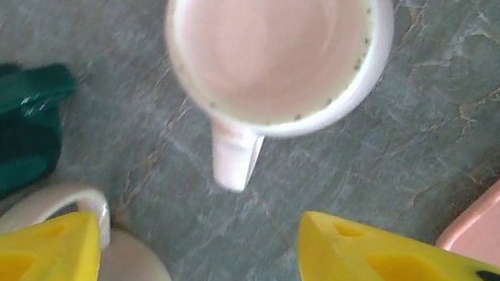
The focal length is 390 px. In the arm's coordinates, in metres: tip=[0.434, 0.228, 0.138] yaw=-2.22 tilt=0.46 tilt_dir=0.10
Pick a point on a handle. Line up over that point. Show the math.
Handle: at (234, 154)
Where the gripper would land: (235, 178)
Gap right in the picture ≈ 0.001 m
Gap up in the picture ≈ 0.010 m
Picture right, in the arm's axes = (cos(yaw), sin(yaw)) = (cos(-2.22), sin(-2.22)) = (-0.605, -0.797)
Picture up, in the arm's axes = (-sin(yaw), cos(yaw)) = (0.797, -0.605)
Move = gap right × picture right + gap up × picture up = 0.001 × (-0.605, -0.797) + 0.010 × (0.797, -0.605) = (0.007, -0.007) m
New position = tip + move = (0.434, 0.228) + (0.007, -0.007) = (0.441, 0.221) m
Length of the move = √(0.007² + (-0.007)²) = 0.010 m
Lined up already (within 0.02 m)? 0.010 < 0.02, so yes
